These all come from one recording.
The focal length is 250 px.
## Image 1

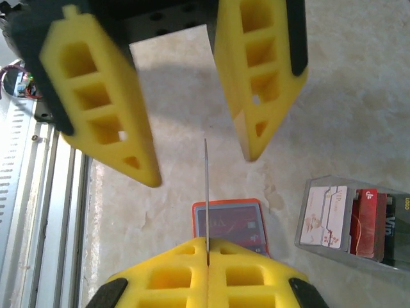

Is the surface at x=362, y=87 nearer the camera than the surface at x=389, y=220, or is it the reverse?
the surface at x=389, y=220
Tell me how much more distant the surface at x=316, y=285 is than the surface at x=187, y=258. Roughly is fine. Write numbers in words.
twenty-seven centimetres
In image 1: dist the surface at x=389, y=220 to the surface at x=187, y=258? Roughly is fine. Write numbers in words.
thirty-five centimetres
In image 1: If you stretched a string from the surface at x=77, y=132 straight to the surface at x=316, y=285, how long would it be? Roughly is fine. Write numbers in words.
thirty-seven centimetres
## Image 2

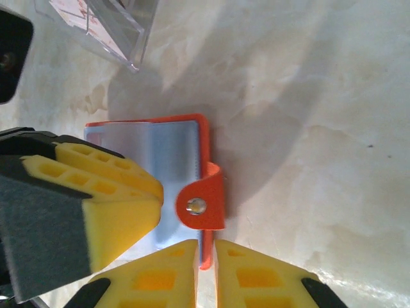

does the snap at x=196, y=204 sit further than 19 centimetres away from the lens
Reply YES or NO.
NO
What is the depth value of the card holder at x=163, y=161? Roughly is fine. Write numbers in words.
seventeen centimetres
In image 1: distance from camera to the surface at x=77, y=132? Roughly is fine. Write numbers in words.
nine centimetres
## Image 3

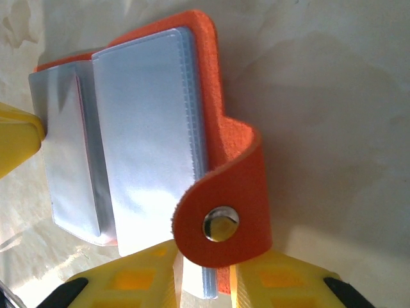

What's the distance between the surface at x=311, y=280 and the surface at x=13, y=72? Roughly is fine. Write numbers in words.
twenty-two centimetres
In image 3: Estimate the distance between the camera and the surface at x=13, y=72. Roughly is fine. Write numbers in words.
eighteen centimetres
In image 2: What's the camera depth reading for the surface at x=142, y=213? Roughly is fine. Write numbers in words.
twelve centimetres
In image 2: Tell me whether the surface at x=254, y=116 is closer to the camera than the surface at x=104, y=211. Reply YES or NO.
NO
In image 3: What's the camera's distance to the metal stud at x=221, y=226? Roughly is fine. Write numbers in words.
six centimetres
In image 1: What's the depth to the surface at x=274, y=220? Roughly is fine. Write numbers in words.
thirty-seven centimetres
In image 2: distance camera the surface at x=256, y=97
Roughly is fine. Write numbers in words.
fourteen centimetres
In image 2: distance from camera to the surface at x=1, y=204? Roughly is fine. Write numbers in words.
nine centimetres
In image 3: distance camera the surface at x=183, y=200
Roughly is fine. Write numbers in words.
six centimetres
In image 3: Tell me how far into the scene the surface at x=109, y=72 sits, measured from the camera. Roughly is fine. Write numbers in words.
nine centimetres
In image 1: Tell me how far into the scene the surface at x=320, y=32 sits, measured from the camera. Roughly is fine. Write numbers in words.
fifty-four centimetres
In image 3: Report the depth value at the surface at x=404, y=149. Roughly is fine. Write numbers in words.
seven centimetres
